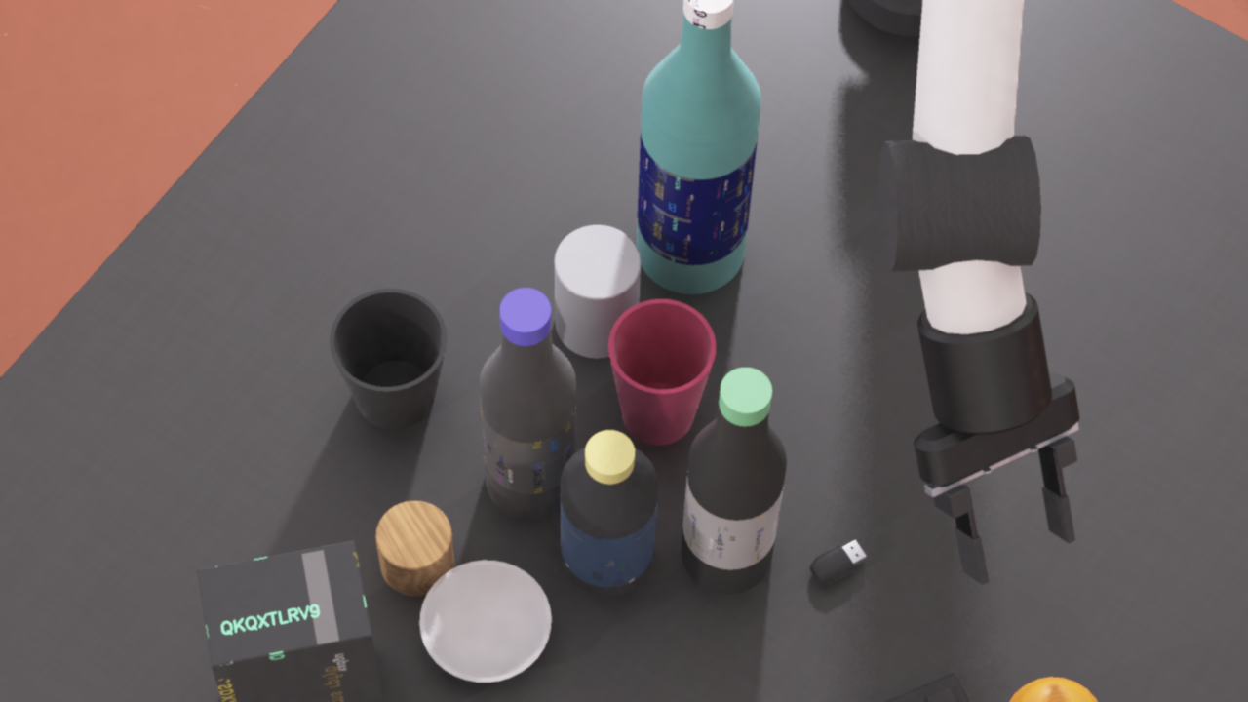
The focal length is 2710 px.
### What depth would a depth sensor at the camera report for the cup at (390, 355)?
1.83 meters

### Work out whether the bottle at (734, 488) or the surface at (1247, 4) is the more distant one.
the surface at (1247, 4)

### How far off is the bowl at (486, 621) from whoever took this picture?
1.75 meters

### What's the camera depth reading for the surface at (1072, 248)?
1.89 meters

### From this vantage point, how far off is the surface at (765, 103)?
1.94 meters

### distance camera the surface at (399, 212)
1.90 meters

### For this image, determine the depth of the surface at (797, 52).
1.97 meters

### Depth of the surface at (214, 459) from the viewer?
1.80 meters

